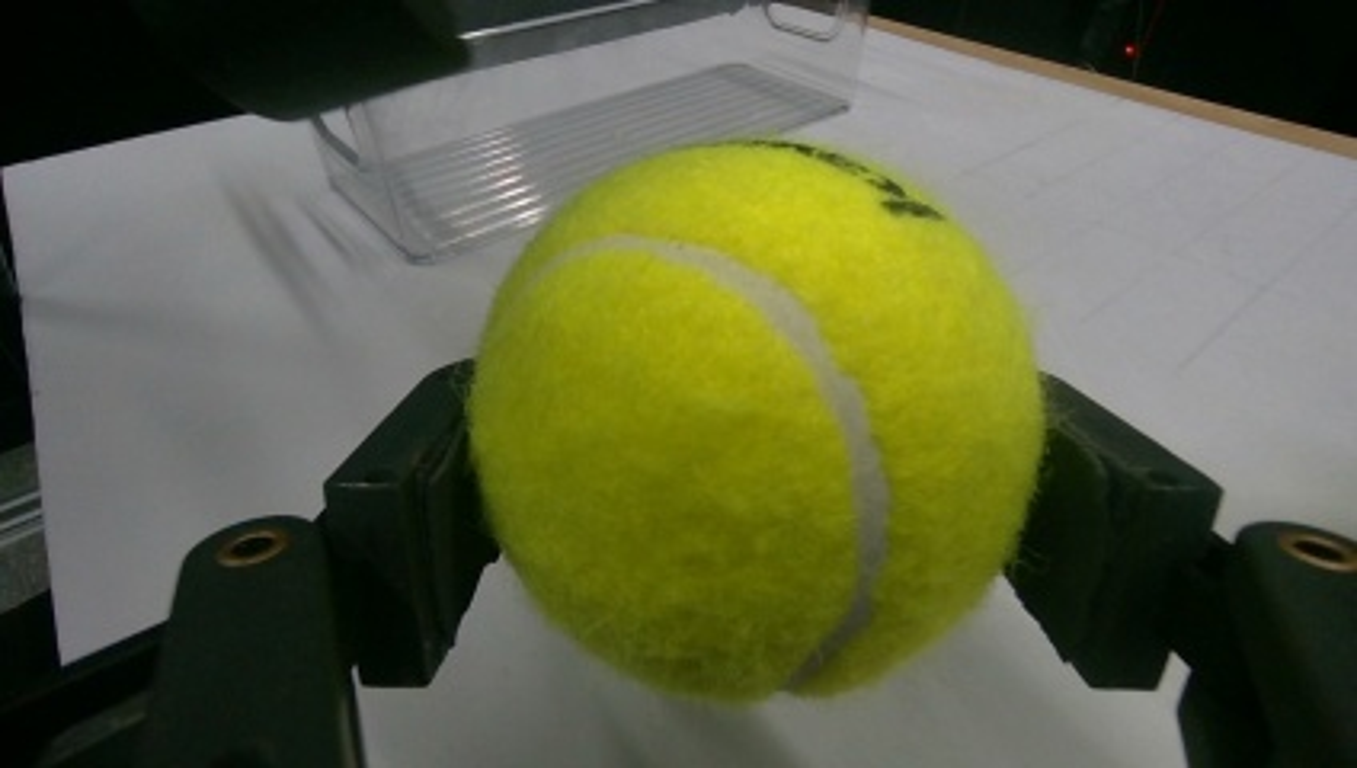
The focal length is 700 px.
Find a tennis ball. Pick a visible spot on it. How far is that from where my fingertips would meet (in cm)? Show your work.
Where the fingertips would meet: at (731, 437), depth ~ 11.2 cm
Tennis ball: at (756, 408), depth ~ 4.9 cm
Ahead = object depth - fingertip depth = 4.9 - 11.2 = -6.3 cm
Right of the fingertips ~ -0.3 cm
Down from the fingertips ~ -0.7 cm
Total distance = sqrt(ahead**2 + right**2 + down**2) = sqrt((-6.3)**2 + (-0.3)**2 + (-0.7)**2) = 6.3 cm
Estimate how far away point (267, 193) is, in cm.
28.7
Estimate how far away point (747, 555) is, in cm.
5.2
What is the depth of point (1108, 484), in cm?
7.2
